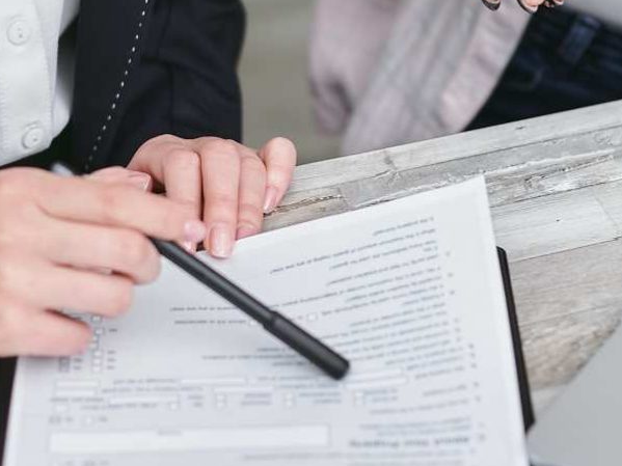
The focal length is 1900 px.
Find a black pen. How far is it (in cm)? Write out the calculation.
Position in the image: (250, 304)
Opposite edges: (53, 167), (346, 374)
Size in the image = sqrt((346 - 53)^2 + (374 - 167)^2) = 359 px
True size ≈ 14.4 cm
Distance from the camera = focal length * true size / size in the image = 1900 * 14.4 / 359 = 76.2 cm
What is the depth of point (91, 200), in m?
0.77
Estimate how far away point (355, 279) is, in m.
0.80
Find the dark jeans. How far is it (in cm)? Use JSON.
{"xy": [597, 66], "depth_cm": 116.9}
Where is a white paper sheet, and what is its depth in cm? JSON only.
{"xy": [264, 435], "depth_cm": 73.5}
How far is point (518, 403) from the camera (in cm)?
74.5
